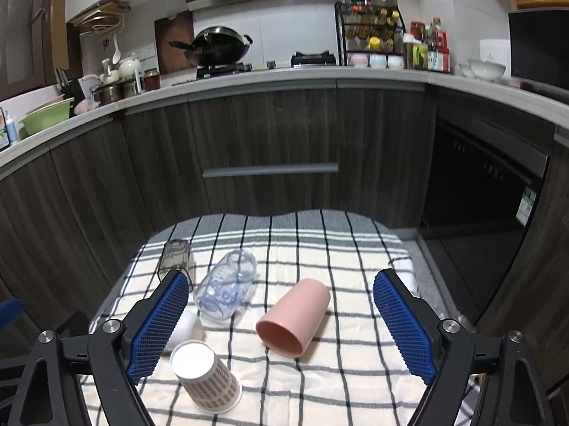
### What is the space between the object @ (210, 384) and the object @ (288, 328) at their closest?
7.6 cm

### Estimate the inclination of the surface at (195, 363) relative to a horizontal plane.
5 deg

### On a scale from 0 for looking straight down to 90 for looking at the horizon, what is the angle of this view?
59 deg

